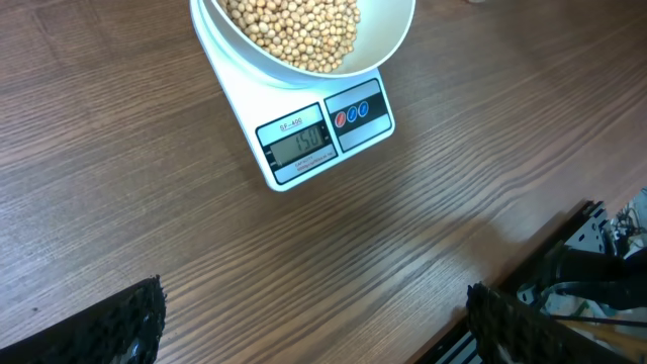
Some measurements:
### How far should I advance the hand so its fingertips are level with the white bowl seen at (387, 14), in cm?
23.5 cm.

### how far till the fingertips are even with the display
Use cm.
21.7 cm.

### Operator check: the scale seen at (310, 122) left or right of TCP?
Left.

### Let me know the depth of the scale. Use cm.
30.3 cm.

